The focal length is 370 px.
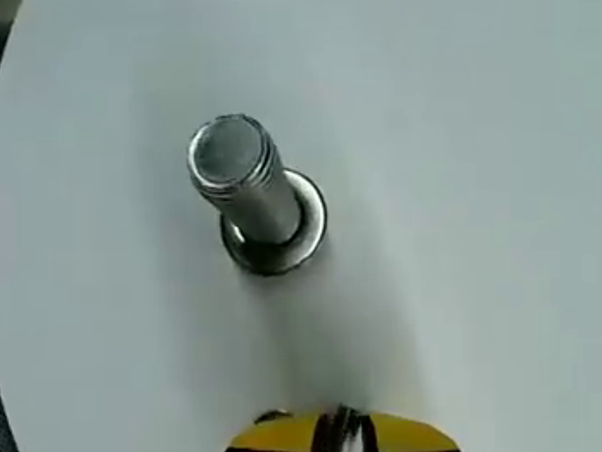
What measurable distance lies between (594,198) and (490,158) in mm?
56

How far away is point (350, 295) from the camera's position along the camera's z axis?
0.128m

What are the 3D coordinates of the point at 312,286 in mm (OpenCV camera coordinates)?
(4, 22, 131)

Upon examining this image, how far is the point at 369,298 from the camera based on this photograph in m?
0.127

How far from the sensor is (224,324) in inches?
5.15

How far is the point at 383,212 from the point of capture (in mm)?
135

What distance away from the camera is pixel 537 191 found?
5.12 inches

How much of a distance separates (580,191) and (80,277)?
0.227 meters

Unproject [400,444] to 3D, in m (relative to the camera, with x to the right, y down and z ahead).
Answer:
(0.024, 0.055, 0.078)

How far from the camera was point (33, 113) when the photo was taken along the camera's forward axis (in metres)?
0.177

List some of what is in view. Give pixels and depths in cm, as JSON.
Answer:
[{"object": "round flange", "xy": [288, 234], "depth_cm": 11.4}, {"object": "white table", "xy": [526, 99], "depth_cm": 14.1}, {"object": "threaded steel stud", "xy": [237, 172], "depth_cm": 7.1}]

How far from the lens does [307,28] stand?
0.534 ft

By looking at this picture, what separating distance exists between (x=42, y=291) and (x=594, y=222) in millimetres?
258

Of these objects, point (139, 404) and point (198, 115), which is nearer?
point (139, 404)

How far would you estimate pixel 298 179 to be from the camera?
0.125m

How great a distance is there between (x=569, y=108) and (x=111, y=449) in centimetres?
26.7

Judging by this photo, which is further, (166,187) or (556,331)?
(166,187)

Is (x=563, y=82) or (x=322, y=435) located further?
(x=563, y=82)
